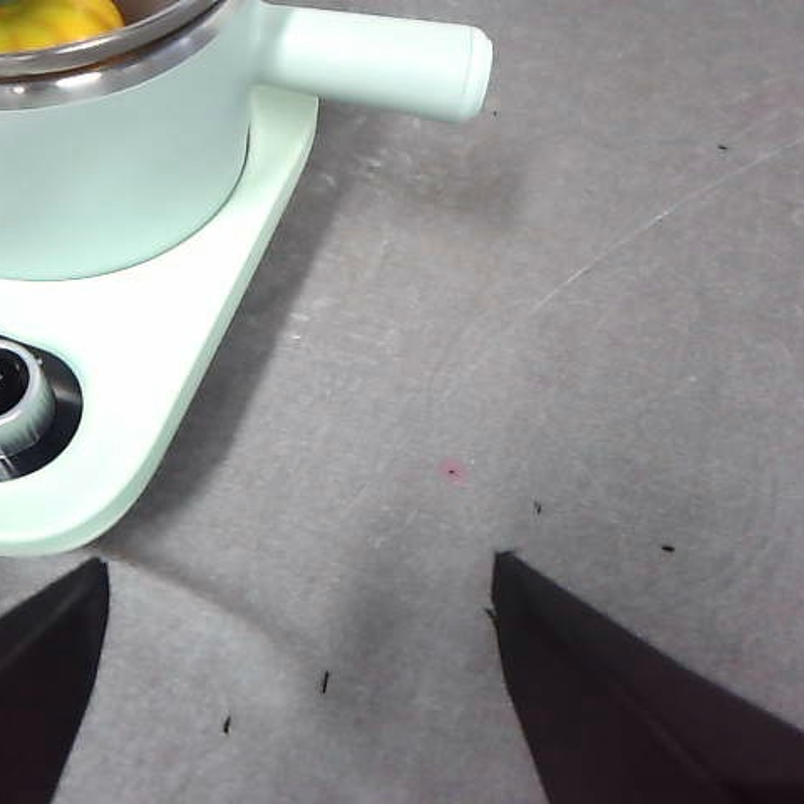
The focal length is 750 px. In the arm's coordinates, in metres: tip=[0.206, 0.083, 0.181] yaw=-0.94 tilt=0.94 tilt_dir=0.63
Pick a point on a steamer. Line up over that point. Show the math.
Steamer: pixel (54, 168)
Spot straight below the gripper: (291, 739)
Gap right in the image: about -0.076 m
Gap up in the image: about 0.141 m
Image right, in the arm's axes = (cos(yaw), sin(yaw)) = (cos(-0.94), sin(-0.94)) = (0.590, -0.808)
Image up, in the arm's axes = (-sin(yaw), cos(yaw)) = (0.808, 0.590)
Move = gap right * image right + gap up * image up = -0.076 * (0.590, -0.808) + 0.141 * (0.808, 0.590) = (0.069, 0.145) m
Target = tip + move = (0.206, 0.083) + (0.069, 0.145) = (0.275, 0.228) m
Length of the move = sqrt(0.069^2 + 0.145^2) = 0.161 m
Lined up before the move (within 0.02 m)? 0.161 >= 0.02, so no
